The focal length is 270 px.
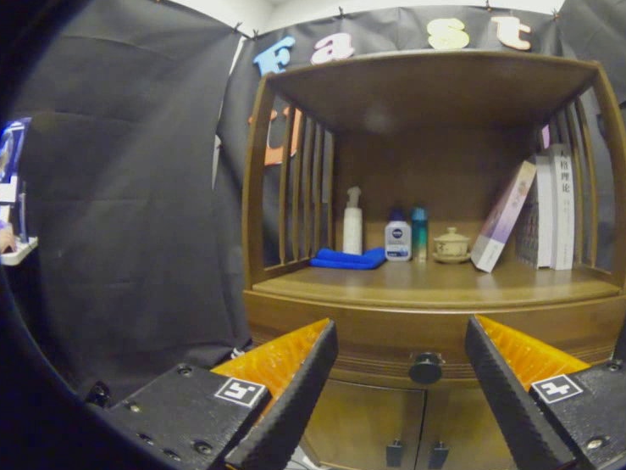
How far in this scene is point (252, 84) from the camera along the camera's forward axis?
1241mm

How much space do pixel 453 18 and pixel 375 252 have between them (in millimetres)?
1513

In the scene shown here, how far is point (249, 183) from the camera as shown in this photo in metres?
0.408

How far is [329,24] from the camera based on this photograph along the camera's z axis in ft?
3.876

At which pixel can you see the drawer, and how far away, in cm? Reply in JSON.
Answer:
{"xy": [436, 337], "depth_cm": 28.2}

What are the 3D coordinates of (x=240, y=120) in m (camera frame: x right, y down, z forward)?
(-0.400, -0.607, 1.199)

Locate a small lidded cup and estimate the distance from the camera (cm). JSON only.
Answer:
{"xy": [451, 244], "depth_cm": 50.4}

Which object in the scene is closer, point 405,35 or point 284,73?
point 284,73

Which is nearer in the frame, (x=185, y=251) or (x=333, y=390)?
(x=333, y=390)

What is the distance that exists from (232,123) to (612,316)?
59.03 inches

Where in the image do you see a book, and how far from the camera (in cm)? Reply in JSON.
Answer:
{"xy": [502, 216], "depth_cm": 38.6}

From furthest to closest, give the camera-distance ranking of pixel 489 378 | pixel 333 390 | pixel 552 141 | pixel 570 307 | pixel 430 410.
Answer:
pixel 552 141, pixel 333 390, pixel 430 410, pixel 570 307, pixel 489 378

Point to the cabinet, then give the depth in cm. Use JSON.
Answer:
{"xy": [436, 159], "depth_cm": 58.7}

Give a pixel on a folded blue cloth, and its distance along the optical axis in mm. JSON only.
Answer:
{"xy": [347, 259], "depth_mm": 535}

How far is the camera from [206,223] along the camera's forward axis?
1.192 m

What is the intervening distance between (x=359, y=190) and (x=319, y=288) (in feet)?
1.171

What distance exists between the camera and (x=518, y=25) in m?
0.676

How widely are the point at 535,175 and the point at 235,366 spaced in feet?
1.780

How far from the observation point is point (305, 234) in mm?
597

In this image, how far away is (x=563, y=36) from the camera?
20.88 inches

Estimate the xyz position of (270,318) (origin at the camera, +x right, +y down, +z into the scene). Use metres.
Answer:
(-0.071, 0.140, 0.387)

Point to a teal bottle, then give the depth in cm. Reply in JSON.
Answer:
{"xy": [419, 233], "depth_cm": 59.4}

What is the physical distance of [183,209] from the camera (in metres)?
1.109
